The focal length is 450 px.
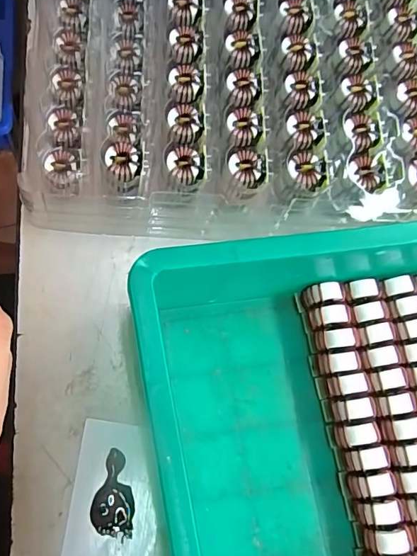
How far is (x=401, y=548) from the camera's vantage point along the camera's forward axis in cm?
27.3

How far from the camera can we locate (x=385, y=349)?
12.20 inches

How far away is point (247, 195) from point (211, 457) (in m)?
0.17

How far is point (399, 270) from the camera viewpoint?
0.32m

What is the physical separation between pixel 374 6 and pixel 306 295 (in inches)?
9.21

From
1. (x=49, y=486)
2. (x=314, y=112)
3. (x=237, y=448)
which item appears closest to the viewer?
(x=49, y=486)

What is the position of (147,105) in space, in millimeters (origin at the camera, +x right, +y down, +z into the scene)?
(-46, -119, 320)

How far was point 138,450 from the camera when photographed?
0.28 m

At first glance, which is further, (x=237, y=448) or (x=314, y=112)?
(x=314, y=112)

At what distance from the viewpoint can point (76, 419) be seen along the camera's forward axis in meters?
0.28

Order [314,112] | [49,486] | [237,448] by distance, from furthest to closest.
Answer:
[314,112], [237,448], [49,486]

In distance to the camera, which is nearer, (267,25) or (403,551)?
(403,551)

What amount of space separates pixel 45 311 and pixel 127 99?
0.16m

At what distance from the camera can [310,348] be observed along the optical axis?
0.32 meters

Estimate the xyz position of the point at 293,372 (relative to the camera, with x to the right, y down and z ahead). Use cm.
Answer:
(5.4, 6.6, 31.5)

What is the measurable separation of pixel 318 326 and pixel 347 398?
0.157 feet

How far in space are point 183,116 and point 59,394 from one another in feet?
0.67

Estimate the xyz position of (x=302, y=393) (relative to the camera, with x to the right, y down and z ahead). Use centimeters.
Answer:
(5.9, 7.9, 31.2)

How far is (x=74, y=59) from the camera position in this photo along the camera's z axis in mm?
321

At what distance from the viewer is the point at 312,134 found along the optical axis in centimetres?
32.8

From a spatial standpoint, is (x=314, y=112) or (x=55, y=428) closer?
(x=55, y=428)

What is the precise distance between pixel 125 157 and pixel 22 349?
0.473 ft

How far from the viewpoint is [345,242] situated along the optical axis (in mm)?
267
